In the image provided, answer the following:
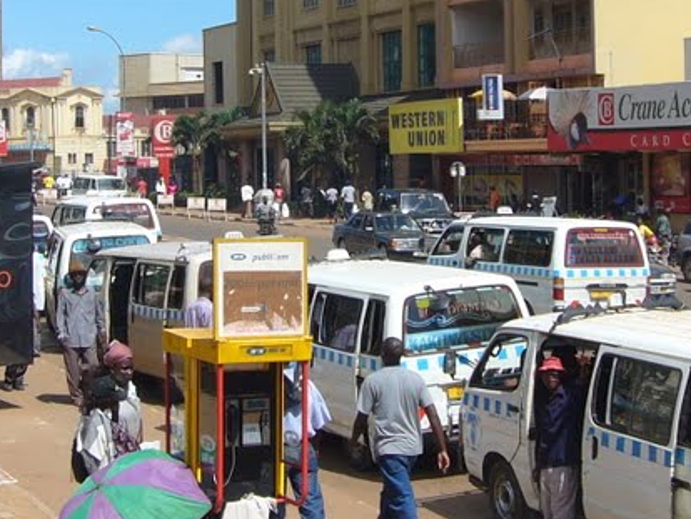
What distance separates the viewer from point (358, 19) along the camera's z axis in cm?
6227

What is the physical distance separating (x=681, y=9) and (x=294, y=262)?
3922cm

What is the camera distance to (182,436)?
1093 cm

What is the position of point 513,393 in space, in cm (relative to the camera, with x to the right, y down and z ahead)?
(129, 102, 1134)

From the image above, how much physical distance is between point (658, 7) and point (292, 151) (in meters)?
18.6

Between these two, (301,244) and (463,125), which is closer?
(301,244)

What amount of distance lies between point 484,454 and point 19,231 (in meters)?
8.04

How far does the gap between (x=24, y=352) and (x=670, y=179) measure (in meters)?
29.0

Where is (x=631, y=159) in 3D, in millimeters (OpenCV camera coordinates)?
(8878, -3105, 45033)

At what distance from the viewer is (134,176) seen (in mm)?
73126

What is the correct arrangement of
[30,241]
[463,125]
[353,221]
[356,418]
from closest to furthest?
[356,418] → [30,241] → [353,221] → [463,125]

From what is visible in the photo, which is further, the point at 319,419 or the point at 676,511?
the point at 319,419

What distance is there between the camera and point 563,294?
19943mm

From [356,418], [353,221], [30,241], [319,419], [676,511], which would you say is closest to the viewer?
[676,511]

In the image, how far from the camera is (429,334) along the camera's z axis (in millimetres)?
13319

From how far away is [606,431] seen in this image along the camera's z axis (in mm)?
9965

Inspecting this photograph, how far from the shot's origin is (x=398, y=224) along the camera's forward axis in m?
37.0

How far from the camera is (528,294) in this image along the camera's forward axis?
20.6 m

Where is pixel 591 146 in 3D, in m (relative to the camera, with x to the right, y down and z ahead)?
(7.64, -3.52, 45.03)

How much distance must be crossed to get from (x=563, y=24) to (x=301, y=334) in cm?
4089

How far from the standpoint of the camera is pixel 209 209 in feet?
216

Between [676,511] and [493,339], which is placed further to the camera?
[493,339]

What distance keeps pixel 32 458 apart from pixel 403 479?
547 cm
